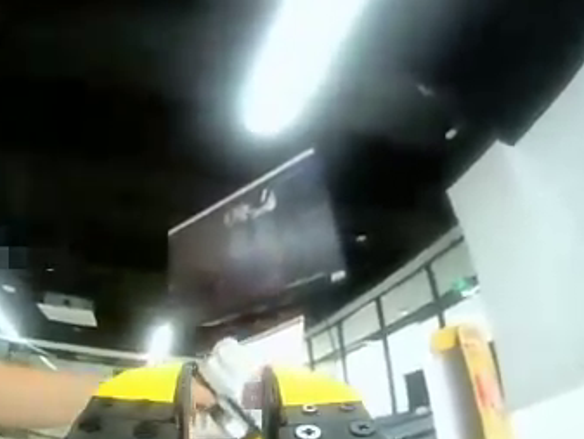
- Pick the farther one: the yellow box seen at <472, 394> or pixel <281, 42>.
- pixel <281, 42>
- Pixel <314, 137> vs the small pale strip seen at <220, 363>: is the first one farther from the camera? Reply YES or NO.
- YES
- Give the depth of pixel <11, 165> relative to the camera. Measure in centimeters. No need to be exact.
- about 231cm
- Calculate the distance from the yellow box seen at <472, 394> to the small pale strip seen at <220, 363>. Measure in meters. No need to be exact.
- about 0.38m
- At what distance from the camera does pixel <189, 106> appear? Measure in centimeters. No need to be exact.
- about 226cm
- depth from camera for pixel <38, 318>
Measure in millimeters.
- about 4406mm
